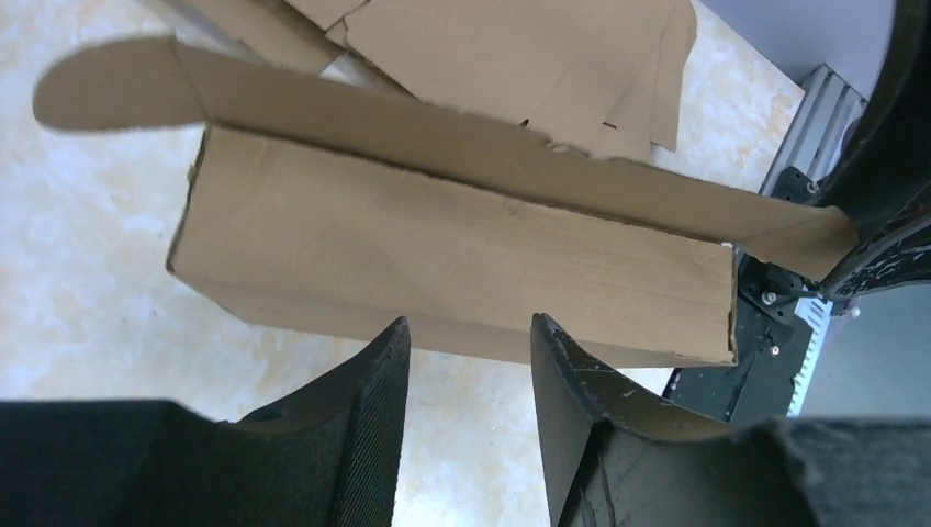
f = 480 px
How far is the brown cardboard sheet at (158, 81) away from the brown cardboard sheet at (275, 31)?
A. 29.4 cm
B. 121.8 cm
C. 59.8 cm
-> A
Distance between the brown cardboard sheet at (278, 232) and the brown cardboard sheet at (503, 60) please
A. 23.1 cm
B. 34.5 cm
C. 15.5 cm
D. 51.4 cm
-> B
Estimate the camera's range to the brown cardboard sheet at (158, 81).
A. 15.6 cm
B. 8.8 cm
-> A
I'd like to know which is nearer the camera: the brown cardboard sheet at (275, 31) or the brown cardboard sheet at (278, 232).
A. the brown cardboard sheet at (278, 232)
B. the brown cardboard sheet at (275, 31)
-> A
